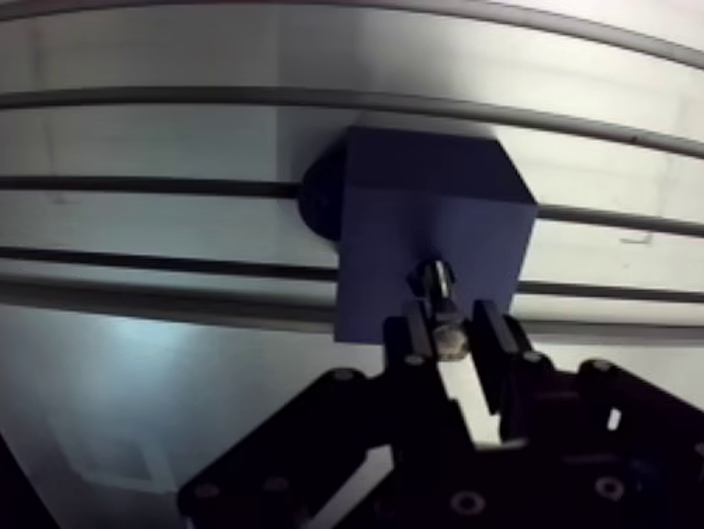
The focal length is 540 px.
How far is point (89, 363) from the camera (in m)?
0.330
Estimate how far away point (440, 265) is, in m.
0.206
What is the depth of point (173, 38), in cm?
22.6
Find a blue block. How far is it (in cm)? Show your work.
Location: (387, 239)
Edges: (334, 243), (530, 193)
Apparent size = √((530 - 334)² + (243 - 193)²) = 202 px
Actual size ≈ 8.0 cm
Depth = focal length · actual size / apparent size = 540 · 8.0 / 202 = 21.4 cm
